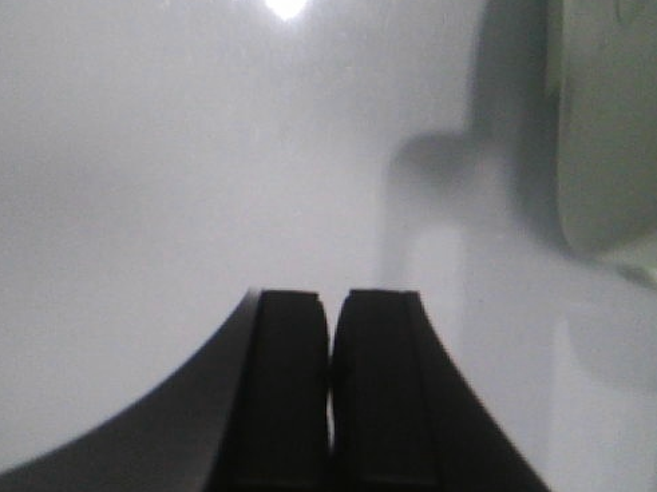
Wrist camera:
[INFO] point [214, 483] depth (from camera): 6.8 centimeters
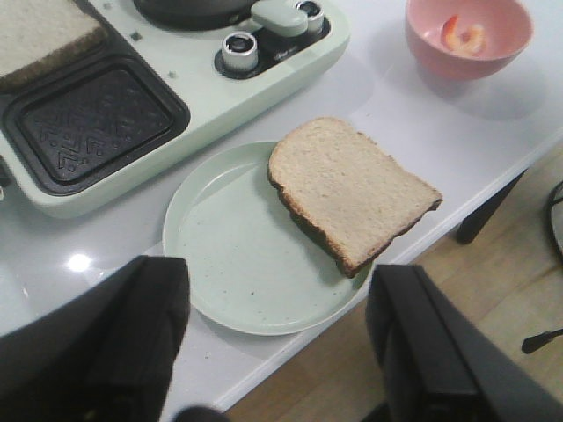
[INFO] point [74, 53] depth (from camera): 41.8 centimeters
